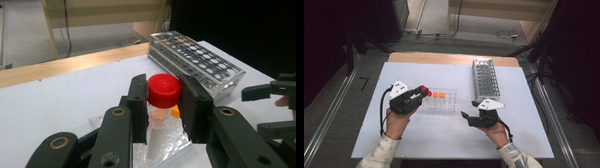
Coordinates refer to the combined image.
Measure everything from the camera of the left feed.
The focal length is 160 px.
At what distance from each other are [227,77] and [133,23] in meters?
2.431

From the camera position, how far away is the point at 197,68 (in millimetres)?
352

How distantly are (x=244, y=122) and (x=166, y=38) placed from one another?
415 mm

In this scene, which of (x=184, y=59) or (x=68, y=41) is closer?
(x=184, y=59)

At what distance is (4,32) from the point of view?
188.7cm

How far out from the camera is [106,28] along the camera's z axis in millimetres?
2366

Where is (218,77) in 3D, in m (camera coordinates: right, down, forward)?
(0.147, -0.014, 0.331)

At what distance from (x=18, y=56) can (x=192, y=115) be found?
200.4cm

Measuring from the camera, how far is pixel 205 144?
11.30 inches

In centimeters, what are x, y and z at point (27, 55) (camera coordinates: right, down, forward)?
(-123.2, -29.0, 158.5)

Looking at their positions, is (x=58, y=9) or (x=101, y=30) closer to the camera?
(x=58, y=9)

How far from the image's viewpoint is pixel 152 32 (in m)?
2.031

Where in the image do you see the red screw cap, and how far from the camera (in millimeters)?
(164, 93), 97 millimeters

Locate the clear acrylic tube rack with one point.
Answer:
[174,143]

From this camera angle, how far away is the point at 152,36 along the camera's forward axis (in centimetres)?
45.1

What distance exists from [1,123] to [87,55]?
287 millimetres

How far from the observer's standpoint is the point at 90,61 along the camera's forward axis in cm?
47.3

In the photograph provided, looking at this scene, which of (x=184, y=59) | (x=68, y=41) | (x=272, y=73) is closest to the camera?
(x=184, y=59)

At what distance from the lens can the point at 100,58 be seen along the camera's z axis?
19.42 inches
